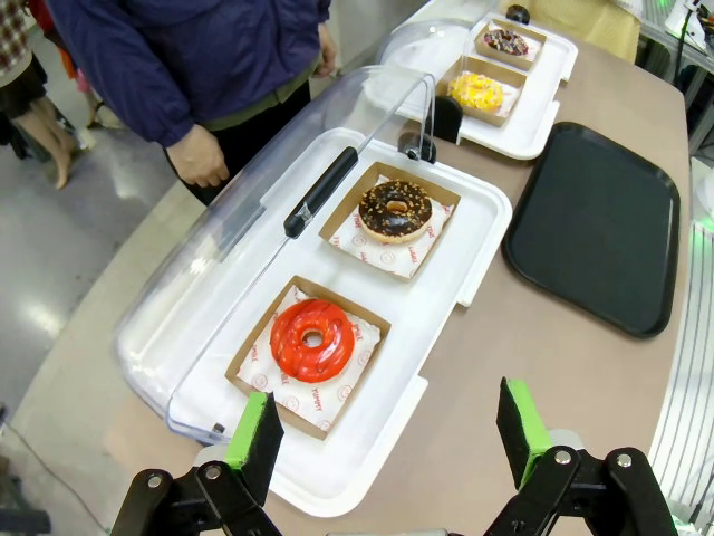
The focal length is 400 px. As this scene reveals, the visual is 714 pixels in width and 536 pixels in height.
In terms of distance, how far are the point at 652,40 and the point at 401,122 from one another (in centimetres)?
147.9

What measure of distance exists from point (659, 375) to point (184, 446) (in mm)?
591

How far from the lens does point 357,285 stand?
48.9 cm

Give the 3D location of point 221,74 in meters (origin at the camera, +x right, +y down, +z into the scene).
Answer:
(-0.218, -0.322, 0.572)

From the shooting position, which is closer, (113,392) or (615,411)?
(615,411)

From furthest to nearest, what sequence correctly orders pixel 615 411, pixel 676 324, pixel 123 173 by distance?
pixel 123 173 → pixel 676 324 → pixel 615 411

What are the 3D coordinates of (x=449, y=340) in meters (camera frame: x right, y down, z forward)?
(0.105, 0.075, 0.450)

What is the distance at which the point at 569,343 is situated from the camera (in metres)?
0.436

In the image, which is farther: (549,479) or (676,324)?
(676,324)

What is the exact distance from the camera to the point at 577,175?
0.553m

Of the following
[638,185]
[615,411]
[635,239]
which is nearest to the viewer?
[615,411]

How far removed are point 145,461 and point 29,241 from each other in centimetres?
218.1

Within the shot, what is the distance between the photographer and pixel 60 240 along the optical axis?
1.753 meters

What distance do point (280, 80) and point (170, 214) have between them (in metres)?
1.319

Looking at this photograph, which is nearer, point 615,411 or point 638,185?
point 615,411

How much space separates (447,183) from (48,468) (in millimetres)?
1826

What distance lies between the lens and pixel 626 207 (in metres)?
0.524

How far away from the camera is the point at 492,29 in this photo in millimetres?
732

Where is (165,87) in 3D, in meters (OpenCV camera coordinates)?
(-0.297, -0.289, 0.532)

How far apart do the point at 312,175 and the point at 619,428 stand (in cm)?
43.9

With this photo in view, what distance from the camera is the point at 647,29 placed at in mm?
1069

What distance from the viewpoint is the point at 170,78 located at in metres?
0.539

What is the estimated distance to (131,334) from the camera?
0.284m
